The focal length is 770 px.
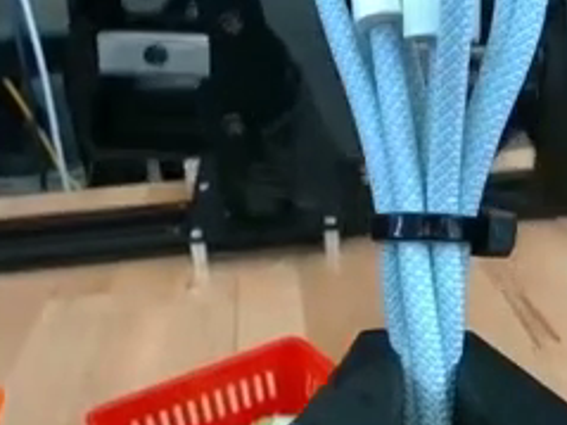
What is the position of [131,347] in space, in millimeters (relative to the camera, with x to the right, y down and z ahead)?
(-99, 90, 519)

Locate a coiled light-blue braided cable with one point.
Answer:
(421, 60)

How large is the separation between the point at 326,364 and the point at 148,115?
20.5cm

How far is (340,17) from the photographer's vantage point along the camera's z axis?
9.7 centimetres

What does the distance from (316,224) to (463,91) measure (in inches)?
21.78

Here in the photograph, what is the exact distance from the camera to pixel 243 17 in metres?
0.181

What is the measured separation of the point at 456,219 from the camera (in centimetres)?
9.0

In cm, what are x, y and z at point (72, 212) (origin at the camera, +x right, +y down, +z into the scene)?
(-18.9, 0.0, 71.3)

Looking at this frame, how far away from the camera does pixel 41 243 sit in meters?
0.661

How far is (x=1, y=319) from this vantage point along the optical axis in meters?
0.571

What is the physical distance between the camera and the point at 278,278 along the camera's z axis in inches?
23.22

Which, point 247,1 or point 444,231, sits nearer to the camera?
point 444,231

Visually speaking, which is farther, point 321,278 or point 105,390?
point 321,278

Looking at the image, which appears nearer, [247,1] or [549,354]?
[247,1]

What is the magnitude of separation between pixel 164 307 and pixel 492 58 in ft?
1.633

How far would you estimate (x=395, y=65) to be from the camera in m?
0.093

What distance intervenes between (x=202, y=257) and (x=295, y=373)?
0.241 m

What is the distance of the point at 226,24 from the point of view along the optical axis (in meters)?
0.184
